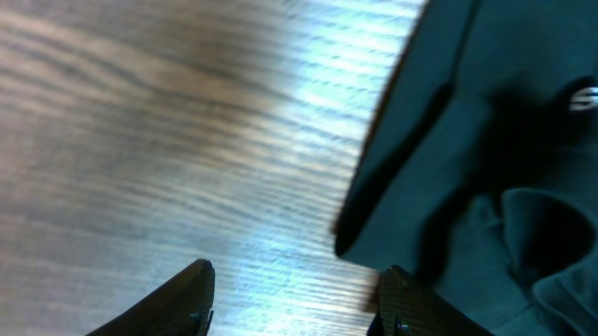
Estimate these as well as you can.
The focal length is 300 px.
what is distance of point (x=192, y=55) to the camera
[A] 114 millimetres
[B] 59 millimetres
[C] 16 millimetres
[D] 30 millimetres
[A]
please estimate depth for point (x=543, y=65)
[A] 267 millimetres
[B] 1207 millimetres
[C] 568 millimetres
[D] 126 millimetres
[D]
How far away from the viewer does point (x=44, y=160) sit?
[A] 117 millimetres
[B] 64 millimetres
[A]
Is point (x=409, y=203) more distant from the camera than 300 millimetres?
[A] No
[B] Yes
[A]
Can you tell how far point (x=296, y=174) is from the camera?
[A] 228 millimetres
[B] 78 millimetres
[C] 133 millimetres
[C]
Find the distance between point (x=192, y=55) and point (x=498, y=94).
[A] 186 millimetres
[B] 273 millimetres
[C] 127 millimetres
[C]
